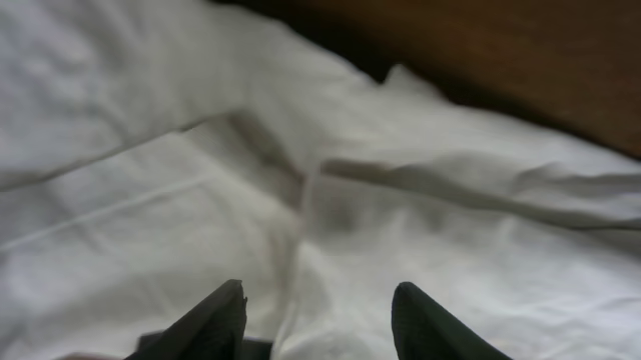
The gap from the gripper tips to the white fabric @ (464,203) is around 7.2 cm.
